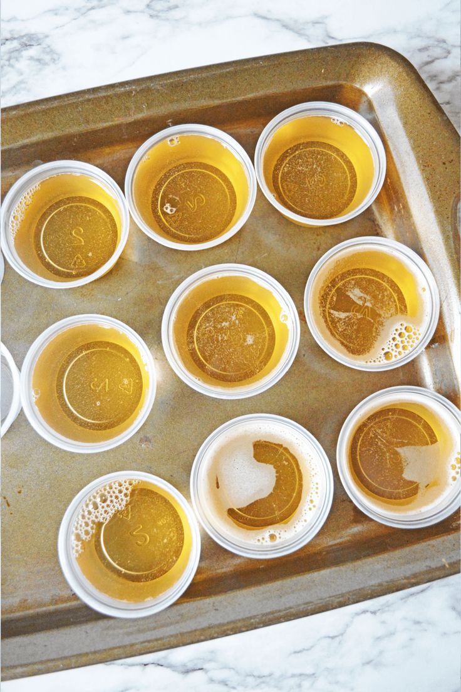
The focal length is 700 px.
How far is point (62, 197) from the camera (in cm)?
32.8
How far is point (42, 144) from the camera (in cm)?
31.4
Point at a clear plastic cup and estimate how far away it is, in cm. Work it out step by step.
Pixel: (305, 508)
Opposite edges: (250, 414), (280, 556)
Span in pixels = √((280 - 250)² + (556 - 414)²) = 145 px
Physical span ≈ 6.3 cm
Distance from the camera = focal length · physical span / span in pixels = 700 · 6.3 / 145 = 30.4 cm
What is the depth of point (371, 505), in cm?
30.4
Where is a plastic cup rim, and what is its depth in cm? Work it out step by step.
Pixel: (273, 547)
Opposite edges: (252, 413), (273, 557)
Span in pixels = √((273 - 252)² + (557 - 413)²) = 146 px
Physical span ≈ 6.3 cm
Distance from the camera = focal length · physical span / span in pixels = 700 · 6.3 / 146 = 30.2 cm
